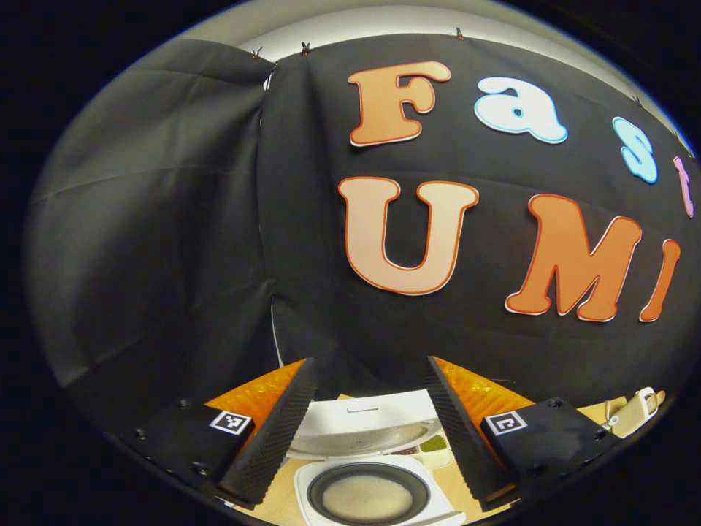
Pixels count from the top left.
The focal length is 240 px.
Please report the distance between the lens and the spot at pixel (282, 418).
around 3.2 inches

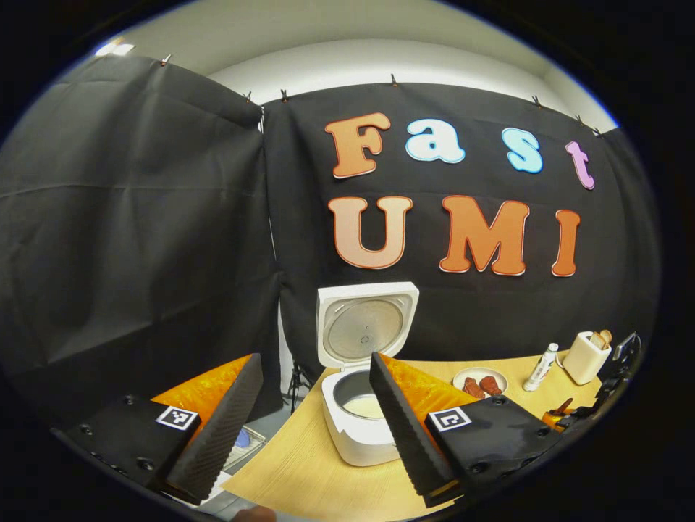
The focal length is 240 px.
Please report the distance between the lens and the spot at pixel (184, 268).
around 21.1 inches

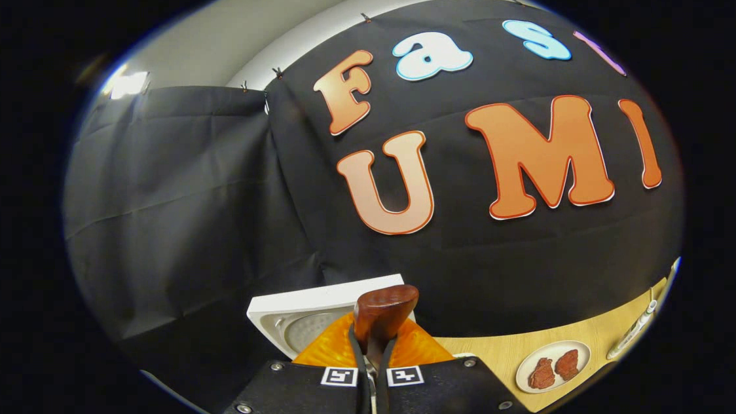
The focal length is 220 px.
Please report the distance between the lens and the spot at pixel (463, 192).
around 19.2 inches

